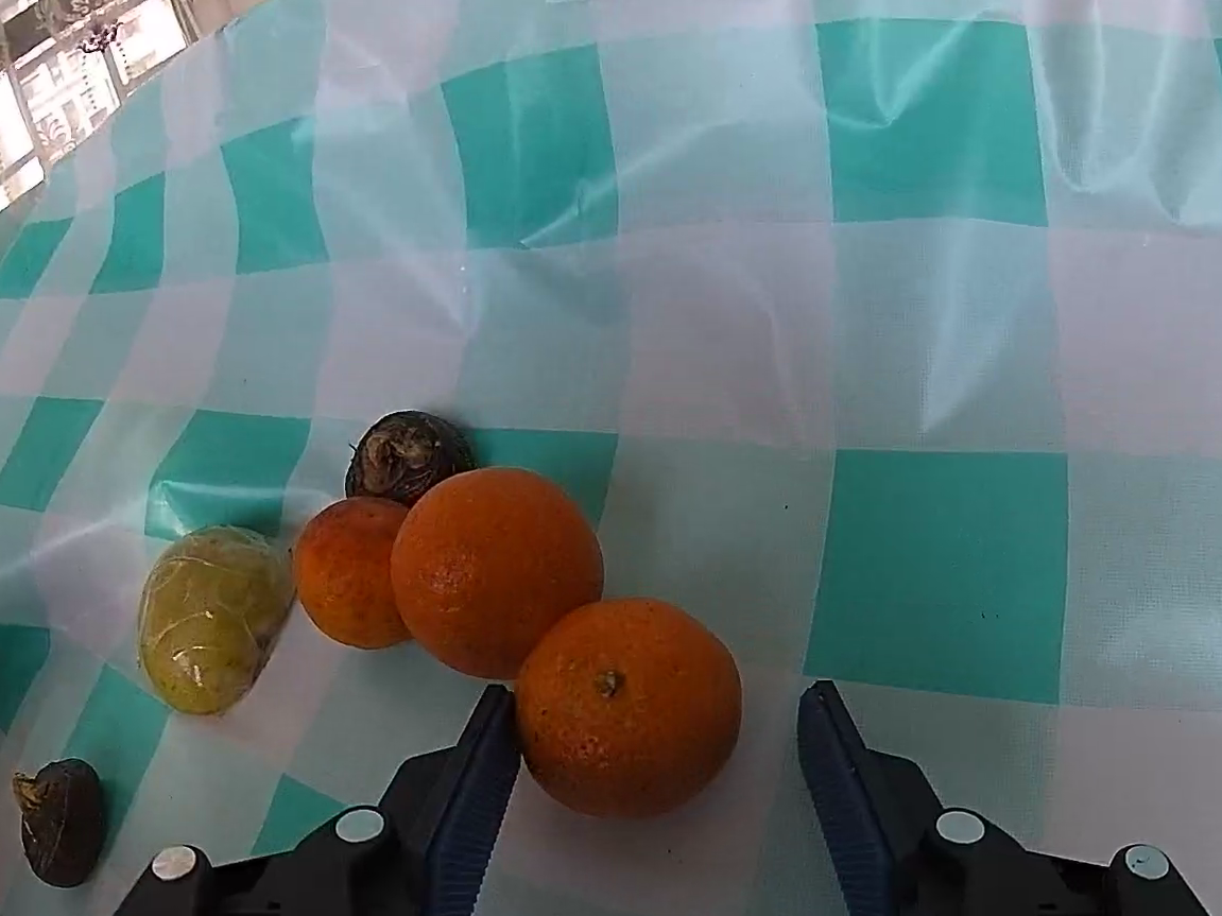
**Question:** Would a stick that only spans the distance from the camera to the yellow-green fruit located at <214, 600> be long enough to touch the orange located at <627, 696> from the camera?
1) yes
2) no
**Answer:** 1

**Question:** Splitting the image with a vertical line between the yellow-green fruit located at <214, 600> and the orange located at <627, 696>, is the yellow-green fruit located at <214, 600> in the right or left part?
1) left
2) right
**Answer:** 1

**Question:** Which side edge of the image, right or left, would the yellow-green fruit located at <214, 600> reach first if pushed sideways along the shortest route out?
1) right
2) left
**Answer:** 2

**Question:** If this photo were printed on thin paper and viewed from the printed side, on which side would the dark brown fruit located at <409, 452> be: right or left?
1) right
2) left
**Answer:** 2

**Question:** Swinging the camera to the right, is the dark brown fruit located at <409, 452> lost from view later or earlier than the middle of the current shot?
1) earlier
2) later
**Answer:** 1

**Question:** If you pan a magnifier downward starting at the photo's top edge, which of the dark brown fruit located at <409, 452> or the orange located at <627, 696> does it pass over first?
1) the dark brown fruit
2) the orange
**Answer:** 1

